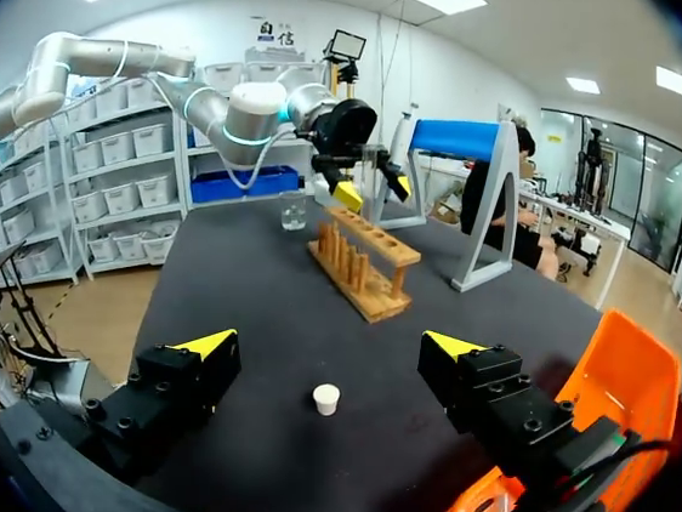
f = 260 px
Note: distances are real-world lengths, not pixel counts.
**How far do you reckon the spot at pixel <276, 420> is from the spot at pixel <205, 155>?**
around 2465 mm

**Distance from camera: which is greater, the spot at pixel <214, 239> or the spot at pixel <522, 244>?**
the spot at pixel <522, 244>

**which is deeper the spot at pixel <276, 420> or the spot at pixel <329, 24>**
the spot at pixel <329, 24>

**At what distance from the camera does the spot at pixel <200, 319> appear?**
around 302 mm

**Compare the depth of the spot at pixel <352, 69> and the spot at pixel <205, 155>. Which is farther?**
the spot at pixel <205, 155>

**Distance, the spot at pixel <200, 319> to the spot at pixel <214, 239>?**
around 293 mm

